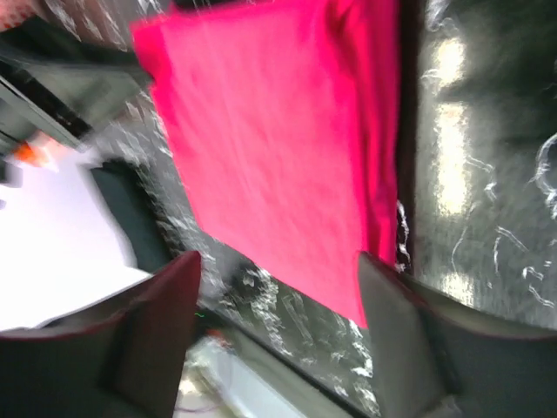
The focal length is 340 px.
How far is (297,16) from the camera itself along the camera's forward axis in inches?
6.17

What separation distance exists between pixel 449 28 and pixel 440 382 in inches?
5.55

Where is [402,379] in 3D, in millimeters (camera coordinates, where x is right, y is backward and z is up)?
(31, -88, -43)

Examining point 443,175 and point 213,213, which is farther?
point 213,213

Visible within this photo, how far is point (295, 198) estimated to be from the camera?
232 mm

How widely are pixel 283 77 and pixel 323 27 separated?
0.042 metres

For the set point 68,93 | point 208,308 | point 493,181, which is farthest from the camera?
point 208,308

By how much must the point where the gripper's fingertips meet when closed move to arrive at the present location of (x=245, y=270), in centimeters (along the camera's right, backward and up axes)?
(-4.5, -29.5, -5.6)

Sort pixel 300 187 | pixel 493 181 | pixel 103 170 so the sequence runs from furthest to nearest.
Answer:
pixel 103 170, pixel 300 187, pixel 493 181

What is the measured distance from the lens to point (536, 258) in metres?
0.164

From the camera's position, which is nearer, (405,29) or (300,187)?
(405,29)

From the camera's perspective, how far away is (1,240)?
2.315 ft

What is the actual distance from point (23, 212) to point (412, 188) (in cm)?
82.0

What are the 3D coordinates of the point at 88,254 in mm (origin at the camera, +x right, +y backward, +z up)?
(-473, -825, -102)

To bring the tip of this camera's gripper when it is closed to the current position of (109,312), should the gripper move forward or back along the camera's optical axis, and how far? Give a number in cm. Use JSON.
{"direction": "back", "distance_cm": 6.8}

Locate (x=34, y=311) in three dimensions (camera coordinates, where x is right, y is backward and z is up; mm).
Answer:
(-567, -771, -226)

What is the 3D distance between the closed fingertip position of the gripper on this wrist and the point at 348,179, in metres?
0.063

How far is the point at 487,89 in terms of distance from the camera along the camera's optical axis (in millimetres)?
144

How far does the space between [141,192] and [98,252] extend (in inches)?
13.81

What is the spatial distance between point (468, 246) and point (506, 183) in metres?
0.045

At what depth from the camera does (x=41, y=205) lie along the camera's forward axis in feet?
2.427

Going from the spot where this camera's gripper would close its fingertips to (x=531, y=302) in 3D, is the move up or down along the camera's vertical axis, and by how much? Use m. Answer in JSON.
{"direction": "down", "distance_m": 0.028}

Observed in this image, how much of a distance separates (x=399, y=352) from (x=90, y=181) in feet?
2.582

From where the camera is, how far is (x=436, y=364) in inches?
2.70

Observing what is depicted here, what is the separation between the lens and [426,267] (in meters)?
0.219

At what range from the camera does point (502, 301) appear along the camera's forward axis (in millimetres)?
190

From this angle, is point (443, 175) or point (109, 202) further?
point (109, 202)
